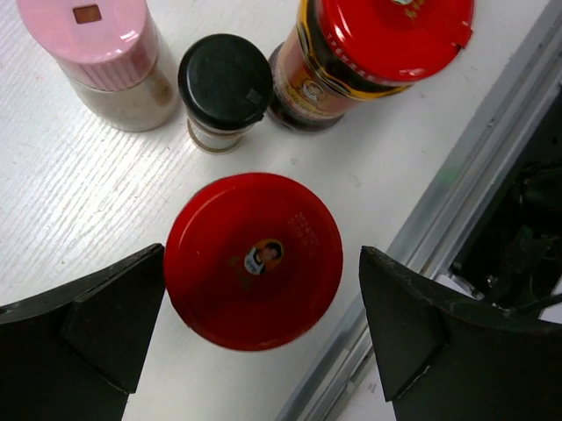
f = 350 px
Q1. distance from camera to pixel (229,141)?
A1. Approximately 8.6 in.

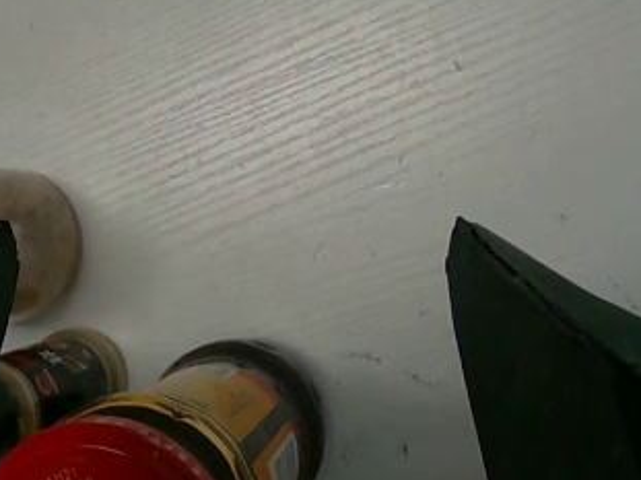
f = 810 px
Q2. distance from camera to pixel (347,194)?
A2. Approximately 12.1 in.

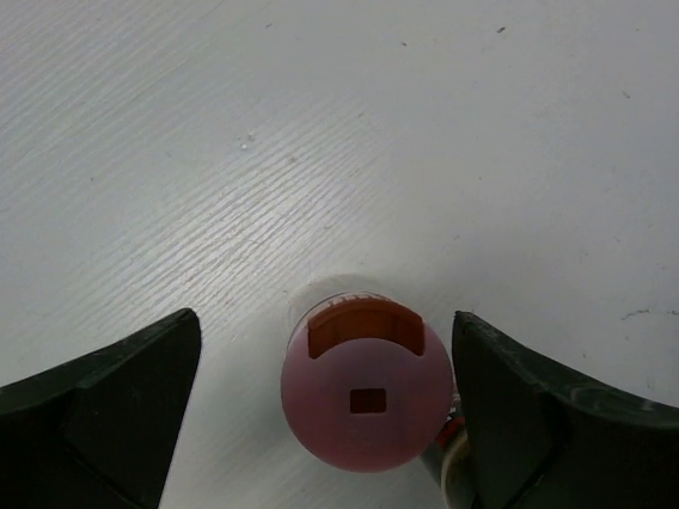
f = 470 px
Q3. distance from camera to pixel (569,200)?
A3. Approximately 9.4 in.

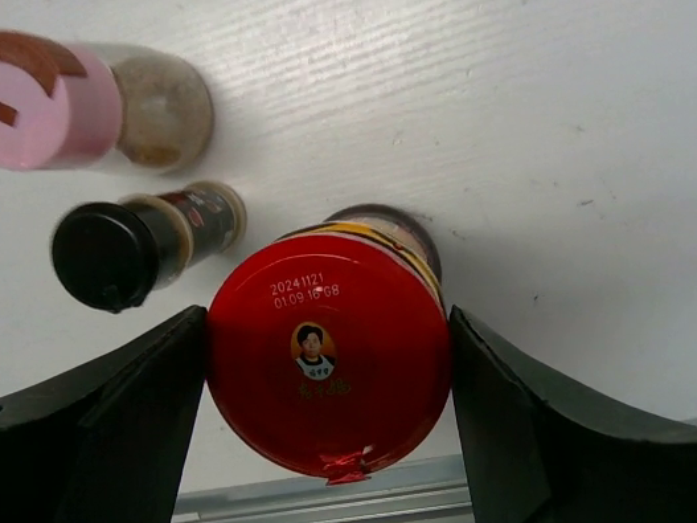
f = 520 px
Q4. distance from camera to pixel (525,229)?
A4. Approximately 10.5 in.

